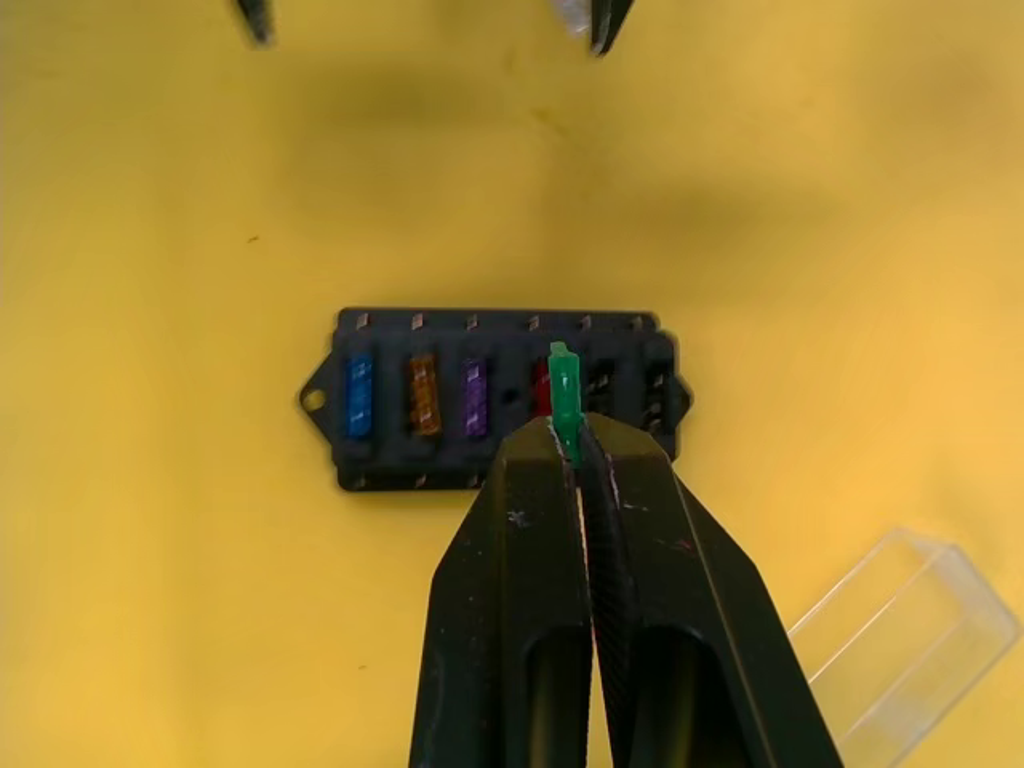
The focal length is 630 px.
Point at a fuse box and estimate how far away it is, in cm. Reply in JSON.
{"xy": [492, 402], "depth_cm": 16.5}
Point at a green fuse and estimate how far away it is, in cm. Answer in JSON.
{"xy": [564, 389], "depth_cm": 9.3}
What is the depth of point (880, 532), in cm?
19.2
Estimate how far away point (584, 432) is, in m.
0.087
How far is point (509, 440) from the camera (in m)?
0.085
